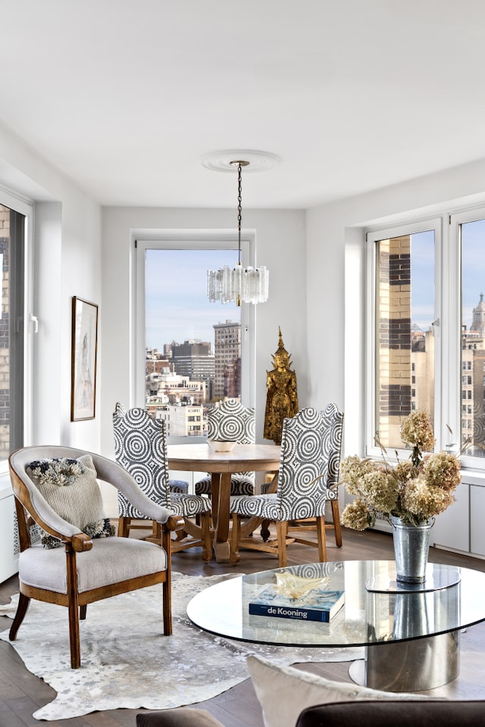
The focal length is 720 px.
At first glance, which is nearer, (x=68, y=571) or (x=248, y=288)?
(x=68, y=571)

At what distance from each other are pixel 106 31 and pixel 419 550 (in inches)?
96.8

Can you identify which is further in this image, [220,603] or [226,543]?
[226,543]

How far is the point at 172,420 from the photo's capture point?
6652 millimetres

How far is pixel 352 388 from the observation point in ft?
20.3

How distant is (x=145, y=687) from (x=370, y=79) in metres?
2.94

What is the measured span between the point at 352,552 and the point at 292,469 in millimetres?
1073

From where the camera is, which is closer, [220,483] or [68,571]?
[68,571]

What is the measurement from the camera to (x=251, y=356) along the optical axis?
263 inches

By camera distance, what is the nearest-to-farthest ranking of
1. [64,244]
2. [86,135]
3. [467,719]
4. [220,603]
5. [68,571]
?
[467,719] < [220,603] < [68,571] < [86,135] < [64,244]

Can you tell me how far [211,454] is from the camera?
4902 mm

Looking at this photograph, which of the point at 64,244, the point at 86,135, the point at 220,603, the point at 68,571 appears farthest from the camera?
the point at 64,244

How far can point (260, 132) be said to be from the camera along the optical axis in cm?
438

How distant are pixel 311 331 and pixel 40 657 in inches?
158

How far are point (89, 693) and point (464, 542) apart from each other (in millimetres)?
3172

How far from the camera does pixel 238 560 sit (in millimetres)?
4812

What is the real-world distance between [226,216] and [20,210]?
2.02 metres

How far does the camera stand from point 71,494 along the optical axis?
3.45 metres

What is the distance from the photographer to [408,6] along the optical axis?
9.11ft

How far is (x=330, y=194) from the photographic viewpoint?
5996 millimetres

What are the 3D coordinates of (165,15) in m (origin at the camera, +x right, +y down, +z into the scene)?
(-0.31, -1.38, 2.87)

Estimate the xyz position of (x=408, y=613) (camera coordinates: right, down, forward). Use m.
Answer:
(0.58, 0.87, 2.50)

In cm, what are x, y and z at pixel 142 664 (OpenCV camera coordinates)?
(-42, 128, 305)
